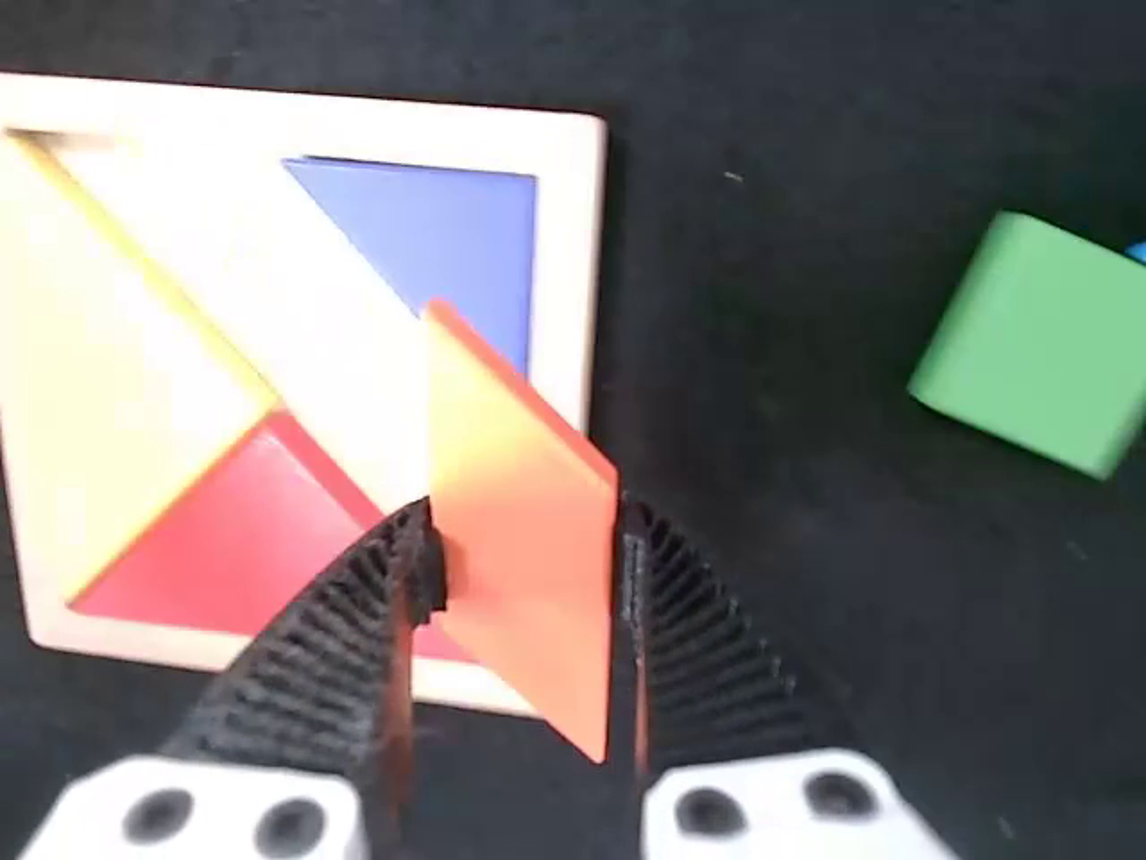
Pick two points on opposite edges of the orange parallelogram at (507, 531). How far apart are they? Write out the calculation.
Physical size ≈ 2.8 cm
Edges: (441, 533), (614, 528)
Size in the image = √((614 - 441)² + (533 - 528)²) = 173 px
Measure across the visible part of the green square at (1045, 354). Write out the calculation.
Physical size ≈ 3.6 cm
Edges: (1009, 441), (1093, 243)
Size in the image = √((1093 - 1009)² + (441 - 243)²) = 215 px
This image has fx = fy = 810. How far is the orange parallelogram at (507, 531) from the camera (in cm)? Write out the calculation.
Depth = focal length · physical size / size in the image = 810 · 2.8 / 173 = 13.1 cm
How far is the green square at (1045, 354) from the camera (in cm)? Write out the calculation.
Depth = focal length · physical size / size in the image = 810 · 3.6 / 215 = 13.6 cm
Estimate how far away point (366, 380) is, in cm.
16.3
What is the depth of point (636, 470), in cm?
16.5
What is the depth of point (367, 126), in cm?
15.0
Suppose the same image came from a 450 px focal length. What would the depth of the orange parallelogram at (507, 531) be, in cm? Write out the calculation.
Depth = focal length · physical size / size in the image = 450 · 2.8 / 173 = 7.3 cm
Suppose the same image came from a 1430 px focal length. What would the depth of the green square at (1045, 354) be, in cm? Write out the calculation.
Depth = focal length · physical size / size in the image = 1430 · 3.6 / 215 = 23.9 cm
